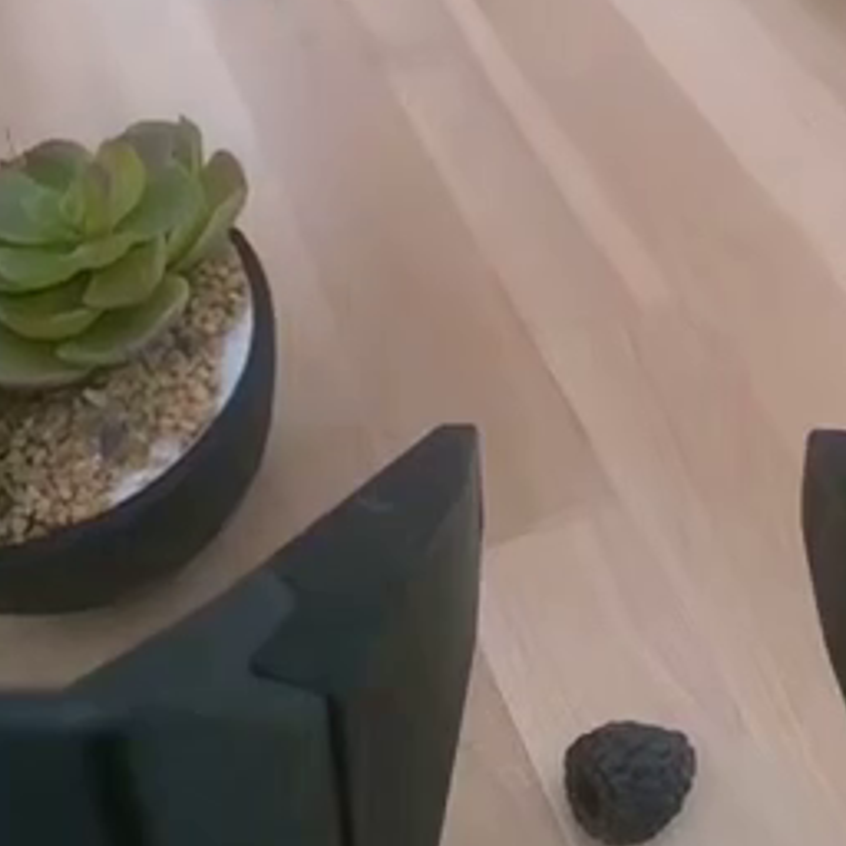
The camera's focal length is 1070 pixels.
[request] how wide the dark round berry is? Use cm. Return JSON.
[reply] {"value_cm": 3}
